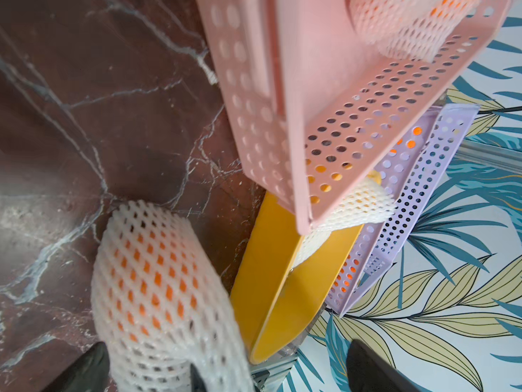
Prompt: Exercise: find the lateral displacement from the fingertips to the pink basket @ (298, 69). [cm]
Response: right by 2.9 cm

Prompt: Relative to the claw's center line in the wrist camera, how far up or down is the pink basket @ (298, 69) in cm?
Response: up by 9.3 cm

Prompt: What is the remaining forward travel for the fingers to reach the pink basket @ (298, 69) in cm?
Response: 5.1 cm

